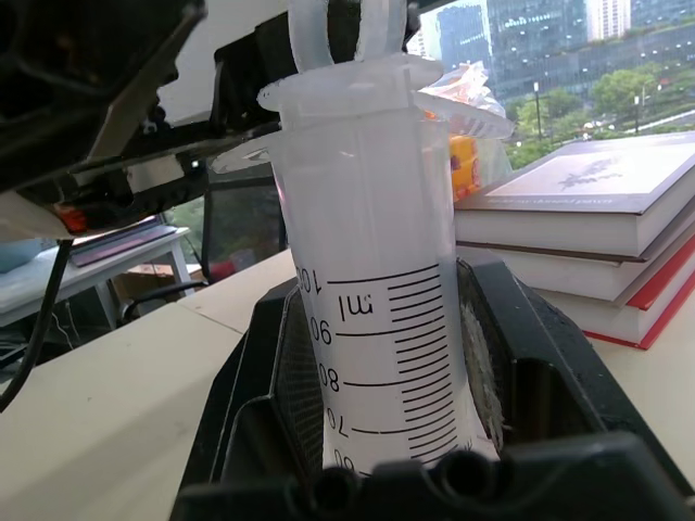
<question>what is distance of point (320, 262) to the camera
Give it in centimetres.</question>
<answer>7.9</answer>
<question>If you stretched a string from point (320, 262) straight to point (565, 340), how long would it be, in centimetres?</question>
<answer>4.2</answer>
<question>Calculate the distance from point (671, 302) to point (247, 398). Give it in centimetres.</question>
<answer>40.9</answer>
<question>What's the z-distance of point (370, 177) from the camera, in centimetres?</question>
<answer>7.3</answer>
